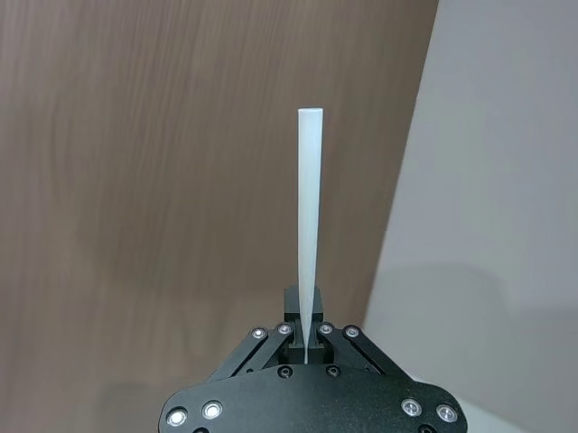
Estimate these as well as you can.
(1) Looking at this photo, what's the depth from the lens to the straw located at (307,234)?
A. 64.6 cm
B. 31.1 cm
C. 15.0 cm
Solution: C
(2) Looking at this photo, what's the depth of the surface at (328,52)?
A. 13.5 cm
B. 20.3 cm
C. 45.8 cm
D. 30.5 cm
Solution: C
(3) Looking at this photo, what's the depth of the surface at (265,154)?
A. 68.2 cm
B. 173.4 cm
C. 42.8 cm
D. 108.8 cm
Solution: C
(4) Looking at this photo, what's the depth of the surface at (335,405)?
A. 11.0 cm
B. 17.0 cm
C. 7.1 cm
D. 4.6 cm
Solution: A
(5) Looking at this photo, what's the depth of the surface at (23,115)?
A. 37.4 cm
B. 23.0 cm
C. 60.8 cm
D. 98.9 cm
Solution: B
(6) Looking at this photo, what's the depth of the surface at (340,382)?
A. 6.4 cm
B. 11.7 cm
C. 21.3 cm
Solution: B
